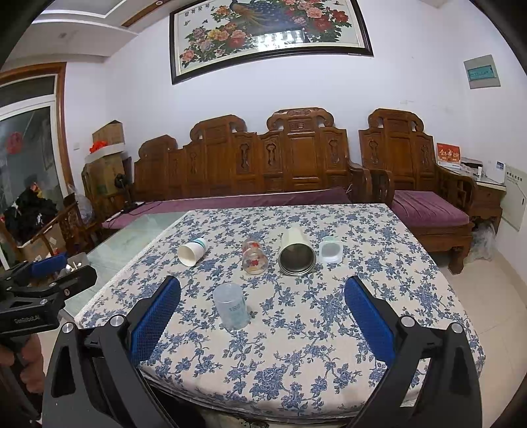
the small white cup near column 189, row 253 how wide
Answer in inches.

about 2.4 in

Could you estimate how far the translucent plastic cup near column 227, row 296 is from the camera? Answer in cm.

about 33.7 cm

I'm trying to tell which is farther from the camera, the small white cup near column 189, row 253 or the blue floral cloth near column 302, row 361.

the small white cup

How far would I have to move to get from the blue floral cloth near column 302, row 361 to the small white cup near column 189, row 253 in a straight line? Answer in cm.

about 42.7 cm

